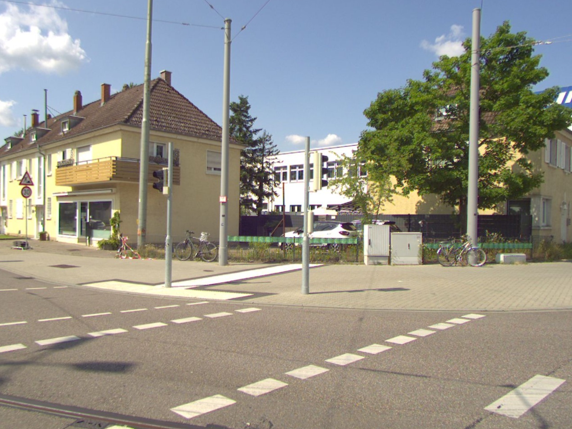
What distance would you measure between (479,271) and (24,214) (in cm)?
3050

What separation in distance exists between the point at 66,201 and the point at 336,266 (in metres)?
19.4

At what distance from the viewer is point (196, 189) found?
87.0 ft

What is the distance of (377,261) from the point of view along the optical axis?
16518mm

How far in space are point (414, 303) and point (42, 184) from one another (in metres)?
28.0

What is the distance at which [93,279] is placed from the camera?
11.8m

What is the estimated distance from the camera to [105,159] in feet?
77.5

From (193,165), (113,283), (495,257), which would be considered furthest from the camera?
(193,165)

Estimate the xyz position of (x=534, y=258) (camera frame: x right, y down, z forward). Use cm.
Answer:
(942, 164, 1874)

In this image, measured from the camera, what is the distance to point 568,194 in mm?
25826

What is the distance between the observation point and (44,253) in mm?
19064

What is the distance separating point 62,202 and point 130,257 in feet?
42.9

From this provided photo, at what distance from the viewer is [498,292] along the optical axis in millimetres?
11094

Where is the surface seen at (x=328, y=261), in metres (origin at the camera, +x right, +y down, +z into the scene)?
(1.49, 1.64, 16.56)

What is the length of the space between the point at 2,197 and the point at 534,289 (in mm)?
37733

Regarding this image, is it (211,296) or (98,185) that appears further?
(98,185)

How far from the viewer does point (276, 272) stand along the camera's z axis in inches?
531

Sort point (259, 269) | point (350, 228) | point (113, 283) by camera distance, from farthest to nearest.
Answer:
point (350, 228), point (259, 269), point (113, 283)

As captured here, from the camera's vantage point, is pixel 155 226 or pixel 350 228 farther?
pixel 155 226

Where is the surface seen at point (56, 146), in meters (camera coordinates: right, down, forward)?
(-15.02, -4.29, 27.77)

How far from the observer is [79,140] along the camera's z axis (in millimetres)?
25652

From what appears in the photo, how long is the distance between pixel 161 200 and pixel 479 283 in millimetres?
17235

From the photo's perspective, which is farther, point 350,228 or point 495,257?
point 350,228
